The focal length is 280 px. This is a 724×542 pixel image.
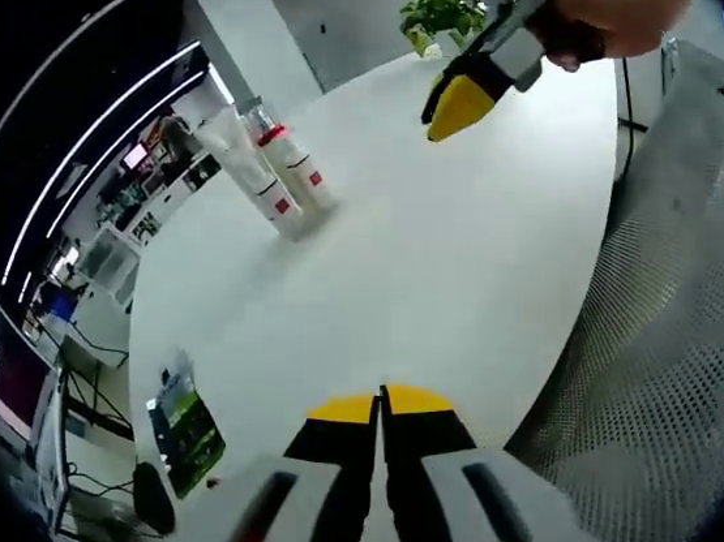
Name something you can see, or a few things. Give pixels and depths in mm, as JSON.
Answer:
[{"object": "table", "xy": [474, 248], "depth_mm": 225}]

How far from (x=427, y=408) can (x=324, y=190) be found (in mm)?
297

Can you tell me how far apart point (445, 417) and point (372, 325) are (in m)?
0.15

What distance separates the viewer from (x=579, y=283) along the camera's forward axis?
0.16 meters

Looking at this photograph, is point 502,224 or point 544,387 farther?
point 502,224

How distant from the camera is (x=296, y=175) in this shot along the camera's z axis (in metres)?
0.31

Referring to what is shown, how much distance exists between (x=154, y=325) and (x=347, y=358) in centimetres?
42.0

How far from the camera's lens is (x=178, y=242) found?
24.10 inches

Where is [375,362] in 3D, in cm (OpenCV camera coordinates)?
(0.9, 6.9, 19.9)

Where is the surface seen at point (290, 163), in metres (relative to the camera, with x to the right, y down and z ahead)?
(-0.085, -0.125, 0.298)

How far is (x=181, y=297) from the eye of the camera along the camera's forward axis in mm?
405

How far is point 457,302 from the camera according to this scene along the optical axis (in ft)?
0.66

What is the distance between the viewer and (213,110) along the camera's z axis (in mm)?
3876

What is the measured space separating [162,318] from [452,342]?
47.7 centimetres

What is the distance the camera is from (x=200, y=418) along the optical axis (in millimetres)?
225

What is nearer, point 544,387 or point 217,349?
point 544,387

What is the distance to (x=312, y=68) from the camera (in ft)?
9.32

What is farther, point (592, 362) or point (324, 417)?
point (592, 362)
